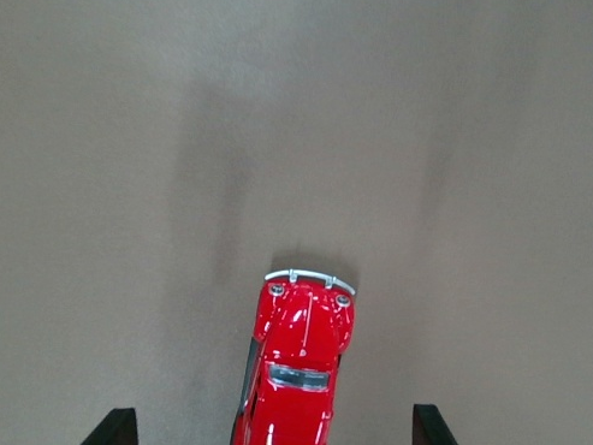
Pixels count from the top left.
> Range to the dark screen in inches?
dark screen not found
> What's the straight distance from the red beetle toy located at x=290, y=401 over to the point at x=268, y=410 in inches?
0.4 in
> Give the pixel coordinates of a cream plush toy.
can't see any cream plush toy
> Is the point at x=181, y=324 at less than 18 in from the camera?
yes
